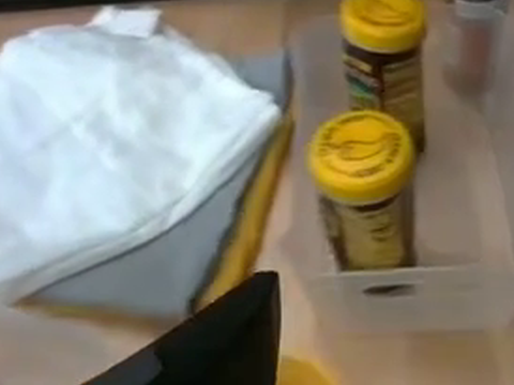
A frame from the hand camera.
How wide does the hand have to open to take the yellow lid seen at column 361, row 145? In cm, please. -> 4.9cm
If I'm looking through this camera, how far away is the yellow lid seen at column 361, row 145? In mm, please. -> 284mm
